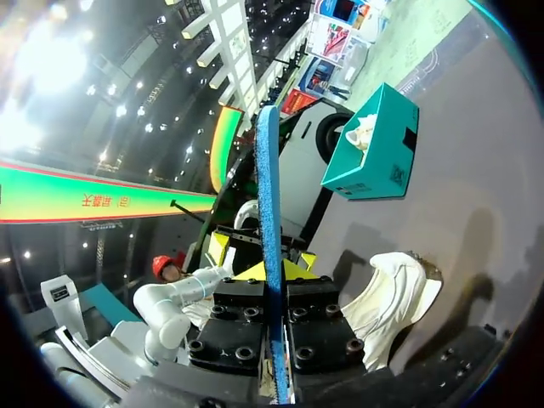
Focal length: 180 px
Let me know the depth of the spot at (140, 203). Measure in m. About 4.90 m
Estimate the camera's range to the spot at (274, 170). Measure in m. About 0.08 m
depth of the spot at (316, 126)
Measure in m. About 2.72 m
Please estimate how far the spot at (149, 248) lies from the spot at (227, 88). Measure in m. About 7.37 m
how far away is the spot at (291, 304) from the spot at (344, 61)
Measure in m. About 7.37 m
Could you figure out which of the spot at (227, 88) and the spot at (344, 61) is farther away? The spot at (227, 88)
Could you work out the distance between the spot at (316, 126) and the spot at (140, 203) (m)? About 5.88 m
